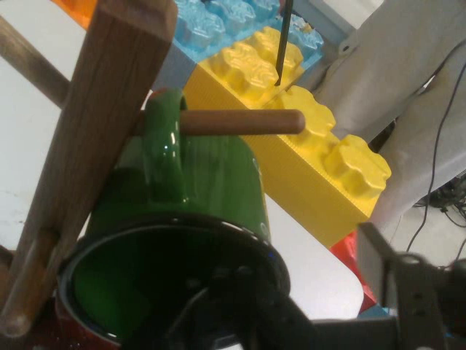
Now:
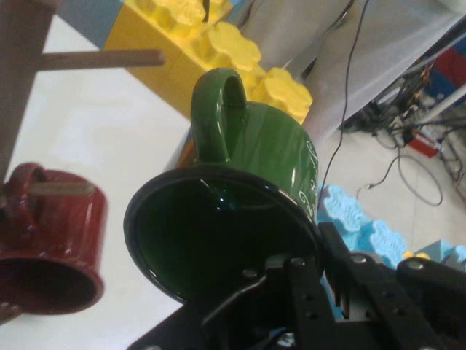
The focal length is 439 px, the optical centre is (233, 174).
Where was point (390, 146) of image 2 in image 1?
[460, 224]
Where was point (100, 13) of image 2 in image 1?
[171, 74]
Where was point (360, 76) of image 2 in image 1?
[448, 148]
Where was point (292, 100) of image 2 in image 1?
[369, 171]
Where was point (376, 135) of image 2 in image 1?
[445, 211]
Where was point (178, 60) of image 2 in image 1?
hidden
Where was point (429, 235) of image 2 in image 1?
out of view
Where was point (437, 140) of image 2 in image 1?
out of view
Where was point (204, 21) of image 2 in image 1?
[276, 85]
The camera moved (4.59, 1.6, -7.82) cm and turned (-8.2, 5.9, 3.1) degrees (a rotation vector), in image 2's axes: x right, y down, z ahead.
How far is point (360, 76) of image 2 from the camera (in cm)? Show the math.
Same point in image 1: (448, 148)
Lens distortion: small
With the camera's turn undone = (448, 148) rotated by (8.2, -5.9, -3.1) degrees = (395, 76)
Disparity in x = 395 - 360 = 35 px
Pixels from centre = 395 - 233 = 162 px
Depth = (focal length * move right - pixels from centre * move ahead) / disparity = (439 * 4.59 - 162 * (-7.82)) / 35 = (2015.01 - (-1266.84)) / 35 = 3281.85 / 35 = 93.8 cm
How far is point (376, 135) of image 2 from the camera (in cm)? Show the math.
Same point in image 1: (445, 211)
Lens distortion: small
With the camera's turn undone = (445, 211) rotated by (8.2, -5.9, -3.1) degrees = (392, 138)
Disparity in x = 392 - 376 = 16 px
Pixels from centre = 392 - 233 = 159 px
Depth = (focal length * move right - pixels from centre * move ahead) / disparity = (439 * 4.59 - 159 * (-7.82)) / 16 = (2015.01 - (-1243.38)) / 16 = 3258.39 / 16 = 203.6 cm
